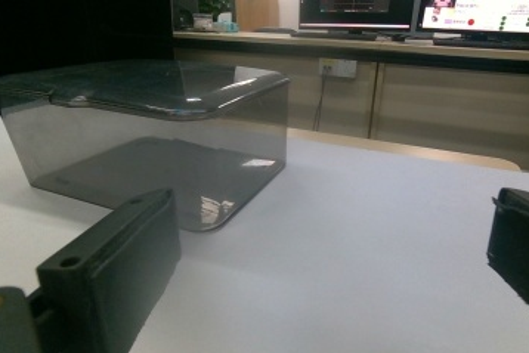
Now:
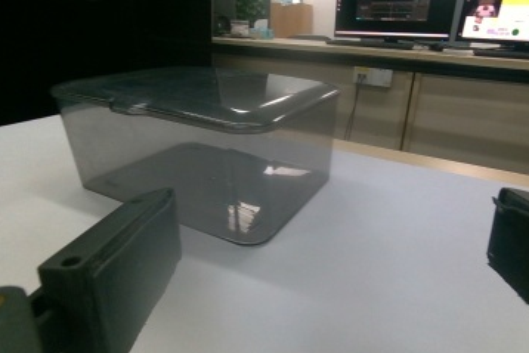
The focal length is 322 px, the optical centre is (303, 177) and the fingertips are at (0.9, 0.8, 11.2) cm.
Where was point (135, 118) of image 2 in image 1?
[77, 110]
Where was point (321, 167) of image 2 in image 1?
[276, 154]
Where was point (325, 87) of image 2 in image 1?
[277, 76]
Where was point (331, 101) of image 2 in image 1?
[283, 88]
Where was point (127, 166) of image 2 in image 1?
[76, 161]
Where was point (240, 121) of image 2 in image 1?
[184, 109]
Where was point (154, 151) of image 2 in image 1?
[101, 144]
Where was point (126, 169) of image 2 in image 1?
[75, 164]
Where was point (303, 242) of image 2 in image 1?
[258, 226]
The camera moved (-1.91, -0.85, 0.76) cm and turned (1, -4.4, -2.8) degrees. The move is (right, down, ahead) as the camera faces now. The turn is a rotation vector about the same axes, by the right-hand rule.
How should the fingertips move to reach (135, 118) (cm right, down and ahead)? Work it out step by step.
In image 1: (77, 110)
Lens distortion: small
With the camera's turn undone = (77, 110) rotated by (-1, 4.4, 2.8) degrees = (116, 109)
Disparity in x = 116 - 135 = -19 px
Pixels from centre = 116 - 303 = -187 px
Depth = (focal length * move right - pixels from centre * move ahead) / disparity = (322 * (-1.91) - (-187) * 0.76) / (-19) = (-615.02 - (-142.12)) / (-19) = -472.9 / (-19) = 24.9 cm
Right of the camera = (x - centre x) * depth / focal length = (135 - 303) * 24.9 / 322 = -13.0 cm
Down from the camera = (y - centre y) * depth / focal length = (118 - 177) * 24.9 / 322 = -4.6 cm
Offset = (right, down, depth) - fingertips = (-13.0, -4.6, 24.9) - (0.9, 0.8, 11.2) = (-13.9, -5.4, 13.7) cm
Would the fingertips close on that exact spot? no
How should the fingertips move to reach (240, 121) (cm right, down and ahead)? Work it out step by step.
In image 1: (184, 109)
Lens distortion: small
With the camera's turn undone = (184, 109) rotated by (-1, 4.4, 2.8) degrees = (215, 111)
Disparity in x = 215 - 240 = -25 px
Pixels from centre = 215 - 303 = -88 px
Depth = (focal length * move right - pixels from centre * move ahead) / disparity = (322 * (-1.91) - (-88) * 0.76) / (-25) = (-615.02 - (-66.88)) / (-25) = -548.14 / (-25) = 21.9 cm
Right of the camera = (x - centre x) * depth / focal length = (240 - 303) * 21.9 / 322 = -4.3 cm
Down from the camera = (y - centre y) * depth / focal length = (121 - 177) * 21.9 / 322 = -3.8 cm
Offset = (right, down, depth) - fingertips = (-4.3, -3.8, 21.9) - (0.9, 0.8, 11.2) = (-5.2, -4.6, 10.7) cm
Would the fingertips close on that exact spot? no
